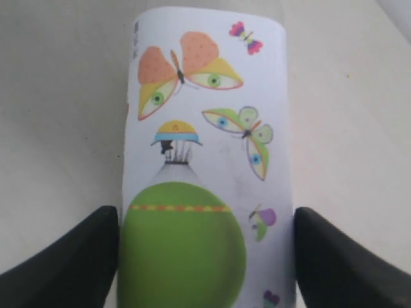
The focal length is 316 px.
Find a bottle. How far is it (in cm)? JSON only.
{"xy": [205, 128], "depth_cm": 10.7}
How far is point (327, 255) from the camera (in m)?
0.090
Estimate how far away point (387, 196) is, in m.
0.182
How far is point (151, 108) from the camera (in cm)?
11.1
